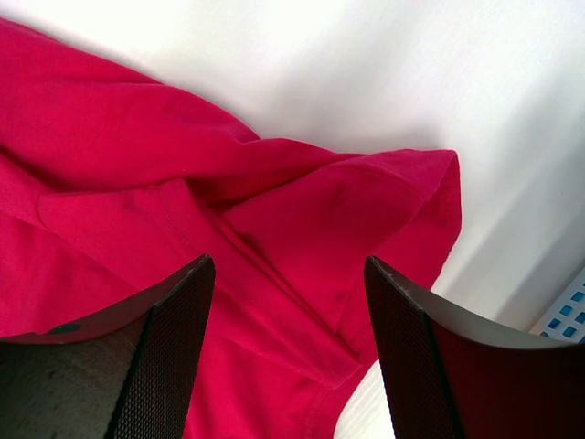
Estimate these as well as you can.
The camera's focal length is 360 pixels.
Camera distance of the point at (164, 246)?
17.9 centimeters or so.
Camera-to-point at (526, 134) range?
21.0 centimeters, roughly.
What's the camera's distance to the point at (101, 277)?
20.4 centimeters.
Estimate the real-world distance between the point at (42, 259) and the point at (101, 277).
Approximately 3.3 centimeters.
